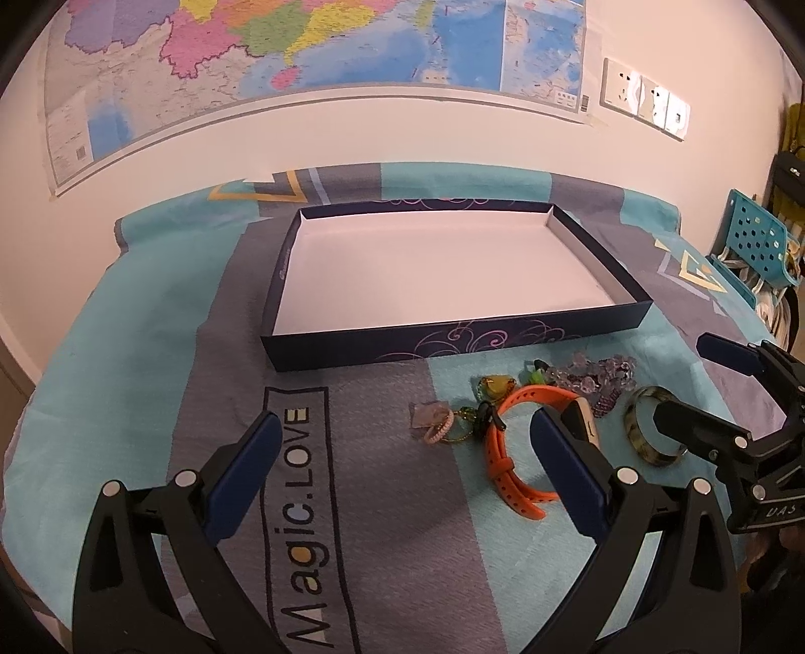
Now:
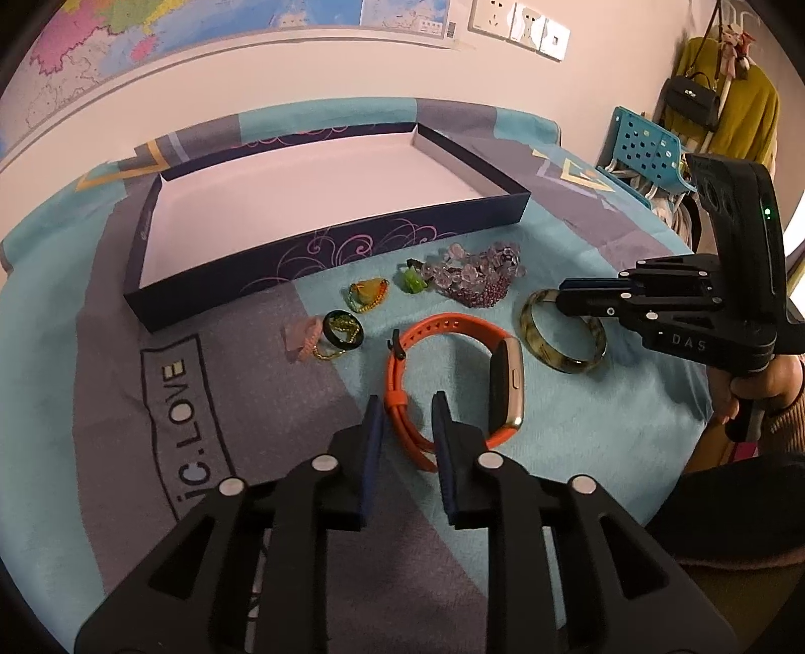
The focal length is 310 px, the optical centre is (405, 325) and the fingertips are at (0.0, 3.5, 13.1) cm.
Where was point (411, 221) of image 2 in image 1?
[544, 322]
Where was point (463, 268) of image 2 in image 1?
[583, 378]
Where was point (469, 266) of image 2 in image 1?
[589, 378]
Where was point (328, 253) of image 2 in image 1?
[465, 341]
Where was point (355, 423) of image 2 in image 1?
[459, 505]
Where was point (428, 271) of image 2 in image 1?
[552, 376]
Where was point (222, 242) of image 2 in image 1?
[361, 302]
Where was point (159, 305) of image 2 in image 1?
[294, 352]
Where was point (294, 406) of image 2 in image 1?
[409, 479]
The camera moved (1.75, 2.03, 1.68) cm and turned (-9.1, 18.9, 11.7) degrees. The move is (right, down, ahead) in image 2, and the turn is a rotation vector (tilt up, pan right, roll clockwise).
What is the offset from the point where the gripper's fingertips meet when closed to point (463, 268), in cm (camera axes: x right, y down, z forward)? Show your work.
In image 1: (583, 378)
Lens distortion: too large to triangulate
Depth by eye ~ 17.9 cm
Right of the camera ~ 3.5 cm
Down from the camera ~ -3.4 cm
Offset = (right, down, depth) - fingertips = (3.5, -3.4, 17.9) - (0.0, 3.5, 13.1) = (3.5, -6.9, 4.8) cm
If I closed now, would that point be between the fingertips? no
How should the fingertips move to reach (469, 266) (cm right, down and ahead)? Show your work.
In image 1: (589, 378)
Lens distortion: too large to triangulate
Depth by eye ~ 17.7 cm
Right of the camera = (x - centre x) * depth / focal length = (469 - 405) * 17.7 / 310 = 3.7 cm
Down from the camera = (y - centre y) * depth / focal length = (266 - 325) * 17.7 / 310 = -3.4 cm
Offset = (right, down, depth) - fingertips = (3.7, -3.4, 17.7) - (0.0, 3.5, 13.1) = (3.7, -6.9, 4.6) cm
If I closed now, would that point be between the fingertips? no
